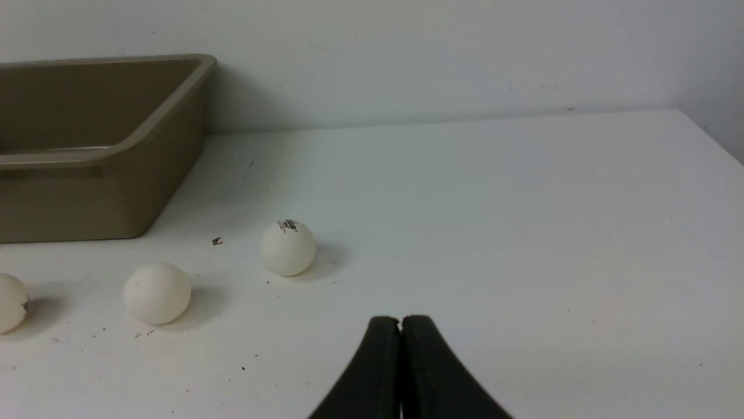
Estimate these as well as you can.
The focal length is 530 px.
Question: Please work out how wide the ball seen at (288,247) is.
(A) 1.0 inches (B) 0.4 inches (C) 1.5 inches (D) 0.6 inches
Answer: (C)

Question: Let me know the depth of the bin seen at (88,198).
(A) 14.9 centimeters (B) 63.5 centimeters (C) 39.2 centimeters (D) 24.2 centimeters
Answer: (C)

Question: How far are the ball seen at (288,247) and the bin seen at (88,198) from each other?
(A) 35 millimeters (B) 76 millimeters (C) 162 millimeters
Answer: (C)

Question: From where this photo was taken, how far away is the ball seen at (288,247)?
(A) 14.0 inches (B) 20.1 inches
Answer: (A)

